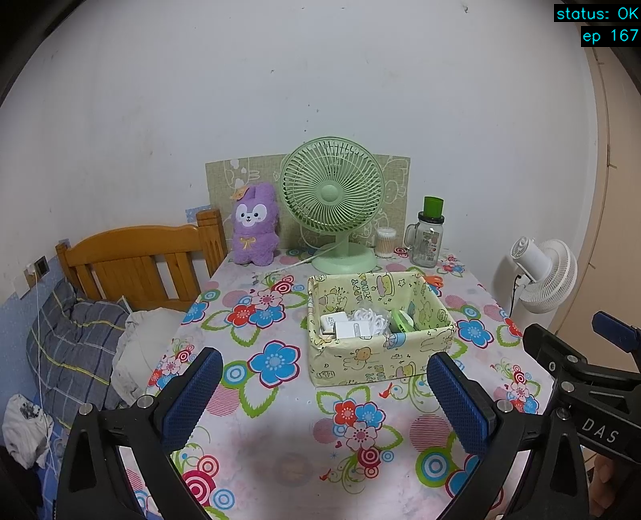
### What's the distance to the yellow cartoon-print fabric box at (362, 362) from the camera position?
29.6 cm

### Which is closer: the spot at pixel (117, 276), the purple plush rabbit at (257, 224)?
The purple plush rabbit at (257, 224)

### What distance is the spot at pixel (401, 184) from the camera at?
66.0 cm

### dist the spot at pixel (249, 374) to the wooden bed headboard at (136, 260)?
70.6 cm

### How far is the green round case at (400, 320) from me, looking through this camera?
33.3 cm

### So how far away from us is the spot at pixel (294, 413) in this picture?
29.3 cm

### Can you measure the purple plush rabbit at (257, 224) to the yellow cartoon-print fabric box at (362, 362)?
46.1 cm

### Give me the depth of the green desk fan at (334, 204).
47.3 cm

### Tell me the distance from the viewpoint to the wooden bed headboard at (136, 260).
71.0 cm

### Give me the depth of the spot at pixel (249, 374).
35.0 cm

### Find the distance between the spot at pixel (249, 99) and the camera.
52.0 cm

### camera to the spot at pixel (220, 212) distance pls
67.7 cm

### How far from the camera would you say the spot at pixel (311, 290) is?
37.9 cm

